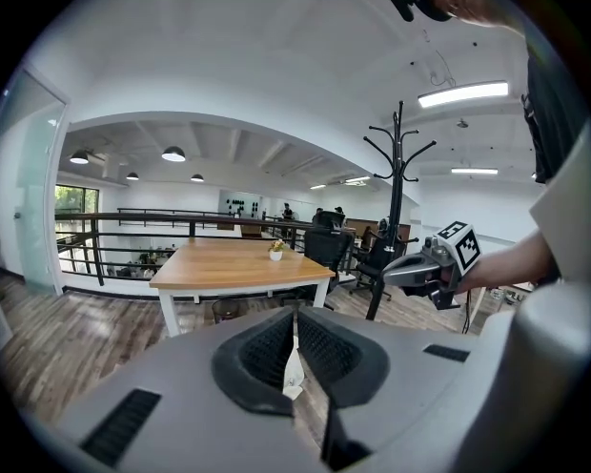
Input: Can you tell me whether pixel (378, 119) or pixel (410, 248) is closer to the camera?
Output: pixel (378, 119)
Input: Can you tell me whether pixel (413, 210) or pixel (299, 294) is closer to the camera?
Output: pixel (299, 294)
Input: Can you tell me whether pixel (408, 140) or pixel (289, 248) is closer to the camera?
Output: pixel (289, 248)
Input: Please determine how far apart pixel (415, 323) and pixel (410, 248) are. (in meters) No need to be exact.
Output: 3.7 m
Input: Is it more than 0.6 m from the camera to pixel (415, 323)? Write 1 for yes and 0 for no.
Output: 1
